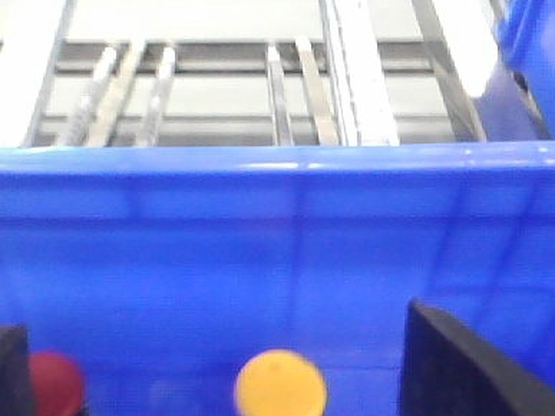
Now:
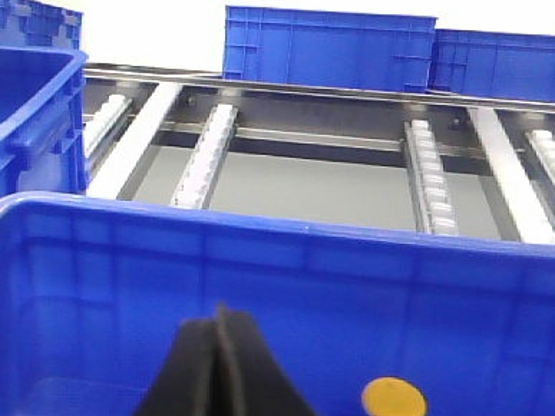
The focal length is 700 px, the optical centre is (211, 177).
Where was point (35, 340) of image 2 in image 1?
out of view
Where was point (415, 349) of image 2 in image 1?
[312, 292]
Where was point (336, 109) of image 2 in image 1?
out of view
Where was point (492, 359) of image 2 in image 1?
[418, 292]
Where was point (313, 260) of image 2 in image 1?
[146, 205]
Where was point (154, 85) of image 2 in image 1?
out of view
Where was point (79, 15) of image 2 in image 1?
out of view
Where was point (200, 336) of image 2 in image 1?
on the gripper
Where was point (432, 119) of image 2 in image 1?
out of view
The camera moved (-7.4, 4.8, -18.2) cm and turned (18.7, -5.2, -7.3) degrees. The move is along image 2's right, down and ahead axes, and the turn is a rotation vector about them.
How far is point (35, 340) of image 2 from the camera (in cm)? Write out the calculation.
Same point in image 1: out of view, so can't triangulate
Depth by eye: about 52.0 cm
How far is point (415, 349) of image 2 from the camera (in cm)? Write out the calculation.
Same point in image 1: (312, 292)
Lens distortion: small
Without the rotation = (312, 292) rotated by (-18.7, 5.2, 7.3) degrees = (361, 573)
Disparity in y = 573 - 349 = 224 px
Pixels from centre = 573 - 177 = 396 px
Depth = (focal length * move down - pixels from centre * move ahead) / disparity = (700 * 4.8 - 396 * (-18.2)) / 224 = (3360 - (-7207.2)) / 224 = 10567.2 / 224 = 47.2 cm
